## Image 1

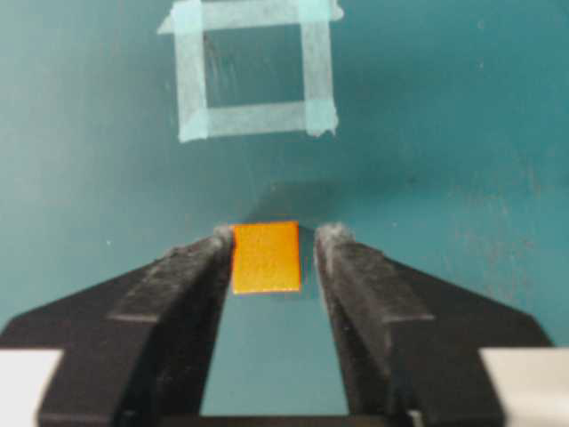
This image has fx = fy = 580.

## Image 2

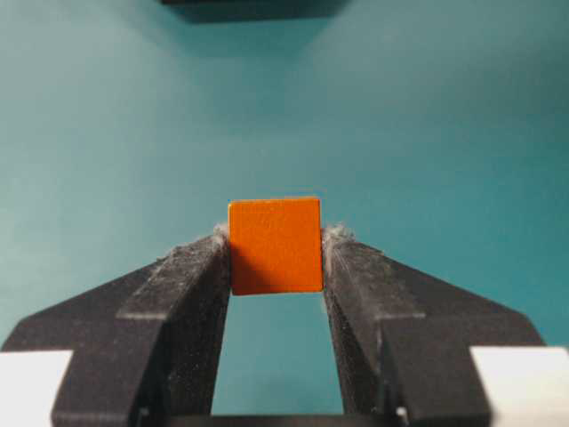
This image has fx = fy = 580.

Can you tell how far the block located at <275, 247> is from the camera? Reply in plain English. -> Close to 153 mm.
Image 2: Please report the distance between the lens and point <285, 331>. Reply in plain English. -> Its depth is about 274 mm.
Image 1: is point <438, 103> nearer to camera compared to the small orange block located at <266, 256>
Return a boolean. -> False
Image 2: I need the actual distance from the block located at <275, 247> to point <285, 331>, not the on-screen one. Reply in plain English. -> approx 130 mm
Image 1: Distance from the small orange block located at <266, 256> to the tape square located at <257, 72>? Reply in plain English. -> It's about 84 mm.
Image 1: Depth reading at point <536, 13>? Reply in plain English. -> Roughly 244 mm.
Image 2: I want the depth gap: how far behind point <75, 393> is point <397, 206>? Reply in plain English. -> Point <397, 206> sits 218 mm further back.
